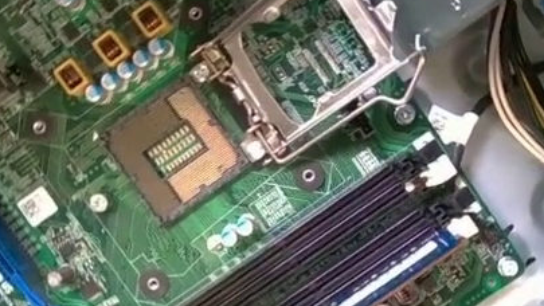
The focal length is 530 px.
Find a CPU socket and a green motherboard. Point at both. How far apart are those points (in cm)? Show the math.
CPU socket: at (182, 144), depth: about 20.5 cm
Green motherboard: at (79, 251), depth: about 20.9 cm
Offset across the image: about 5.9 cm
Depth offset = 20.9 - 20.5 = 0.4 cm
Total distance = sqrt(offset across the image^2 + depth offset^2) = sqrt(5.9^2 + 0.4^2) = 5.9 cm
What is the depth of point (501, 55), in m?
0.191
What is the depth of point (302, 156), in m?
0.205
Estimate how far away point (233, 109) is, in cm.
20.3
